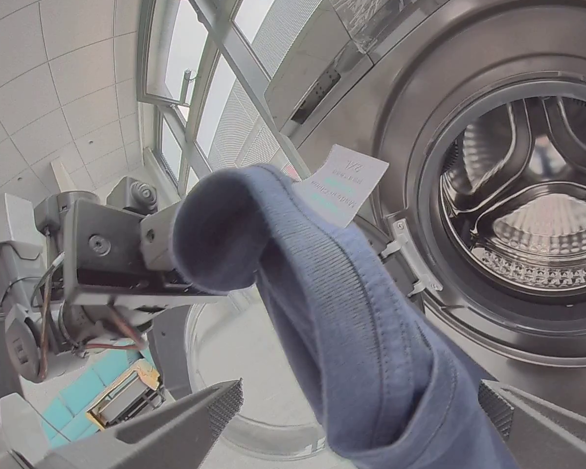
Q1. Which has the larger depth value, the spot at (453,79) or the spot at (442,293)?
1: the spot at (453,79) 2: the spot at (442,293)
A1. 2

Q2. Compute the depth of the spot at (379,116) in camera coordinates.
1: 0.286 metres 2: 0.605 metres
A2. 1

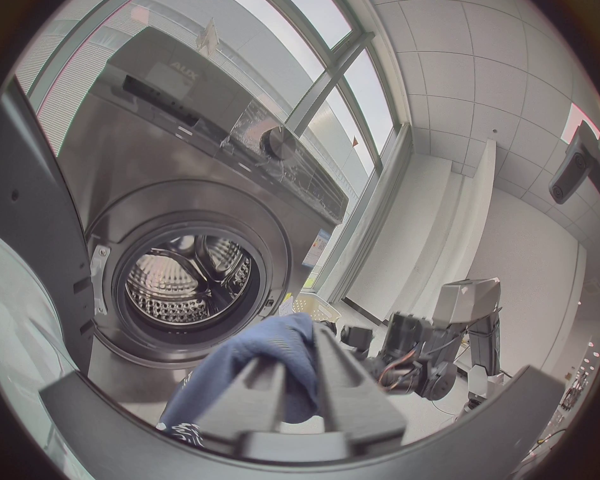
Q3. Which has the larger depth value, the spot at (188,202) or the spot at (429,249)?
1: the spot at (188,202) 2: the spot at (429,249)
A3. 2

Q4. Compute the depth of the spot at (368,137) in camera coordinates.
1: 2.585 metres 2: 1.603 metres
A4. 2

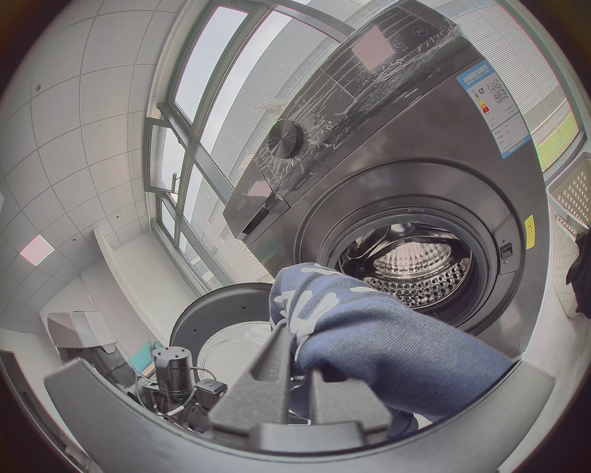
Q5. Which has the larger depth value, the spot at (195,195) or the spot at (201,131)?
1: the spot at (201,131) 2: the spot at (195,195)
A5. 2

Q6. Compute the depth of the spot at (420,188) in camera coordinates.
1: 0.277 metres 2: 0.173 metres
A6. 2

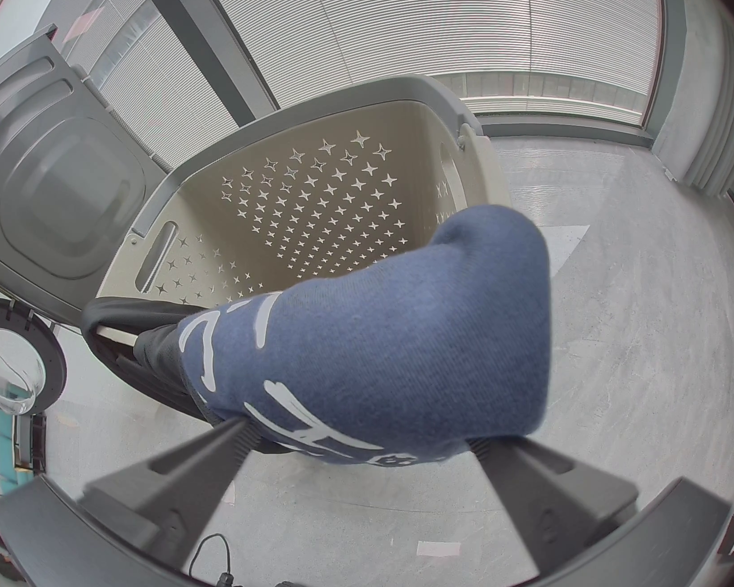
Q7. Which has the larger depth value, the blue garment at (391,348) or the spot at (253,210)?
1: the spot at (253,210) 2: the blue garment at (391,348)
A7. 1

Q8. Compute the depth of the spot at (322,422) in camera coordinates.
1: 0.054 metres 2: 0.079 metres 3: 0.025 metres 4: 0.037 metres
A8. 1

